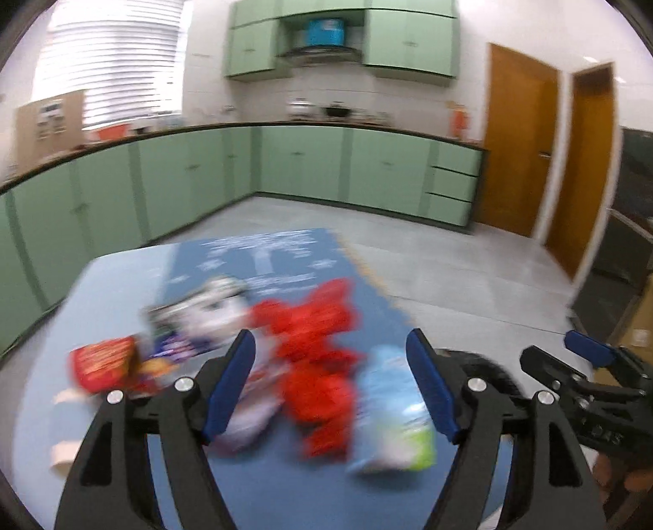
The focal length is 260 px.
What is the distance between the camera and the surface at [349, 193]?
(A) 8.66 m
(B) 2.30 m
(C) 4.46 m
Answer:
B
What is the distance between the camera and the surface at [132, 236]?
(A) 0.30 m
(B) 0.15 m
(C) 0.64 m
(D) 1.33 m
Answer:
D
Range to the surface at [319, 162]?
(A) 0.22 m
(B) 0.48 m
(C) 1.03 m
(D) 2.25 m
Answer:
D
